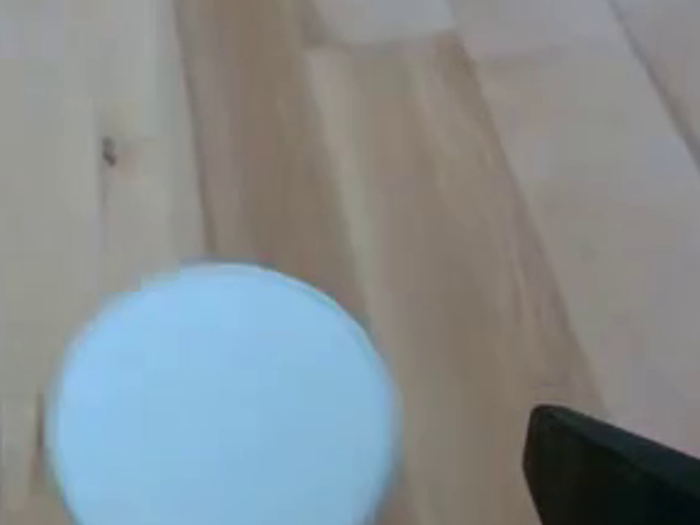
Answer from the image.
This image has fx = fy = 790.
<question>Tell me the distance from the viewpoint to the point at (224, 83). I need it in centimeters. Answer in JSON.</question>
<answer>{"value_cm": 22.4}</answer>
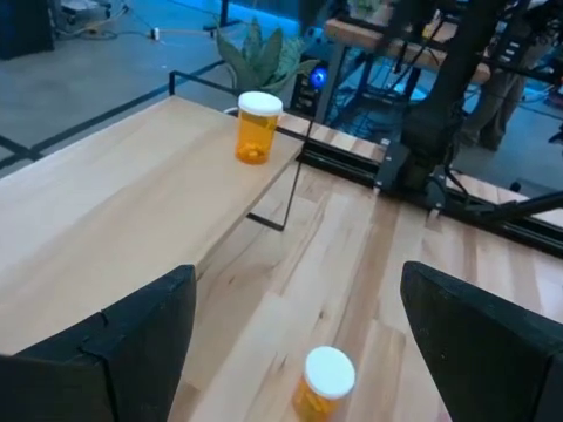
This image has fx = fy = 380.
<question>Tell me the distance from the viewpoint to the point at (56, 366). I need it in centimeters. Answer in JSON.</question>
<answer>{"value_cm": 4.5}</answer>
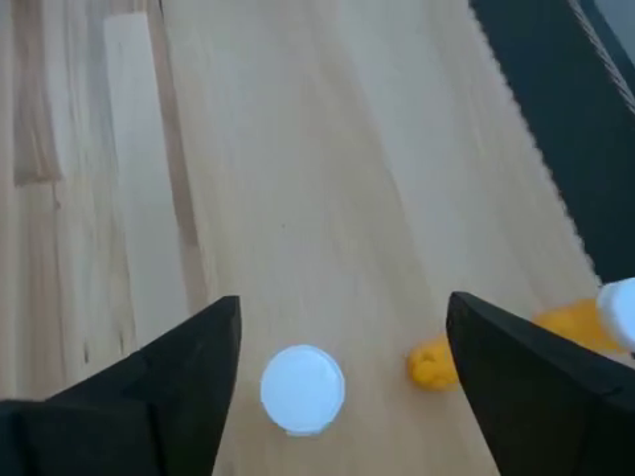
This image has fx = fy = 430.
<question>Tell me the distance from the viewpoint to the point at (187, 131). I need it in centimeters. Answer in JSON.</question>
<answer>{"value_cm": 23.0}</answer>
